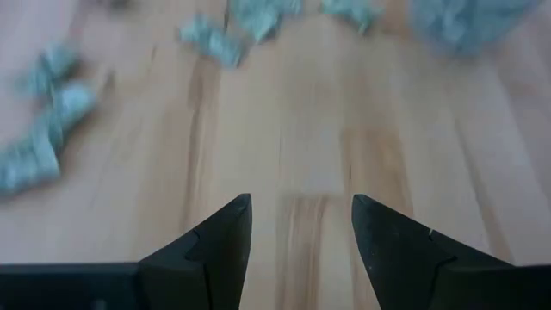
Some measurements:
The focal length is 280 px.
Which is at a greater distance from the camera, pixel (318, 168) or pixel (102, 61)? pixel (102, 61)
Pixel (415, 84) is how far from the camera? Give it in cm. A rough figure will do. 22 centimeters
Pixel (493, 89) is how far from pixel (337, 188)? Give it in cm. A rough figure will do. 16 centimeters
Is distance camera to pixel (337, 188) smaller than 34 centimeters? yep
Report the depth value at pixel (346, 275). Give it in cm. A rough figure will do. 16 centimeters
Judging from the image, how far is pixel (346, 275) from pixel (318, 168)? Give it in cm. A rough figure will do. 7 centimeters
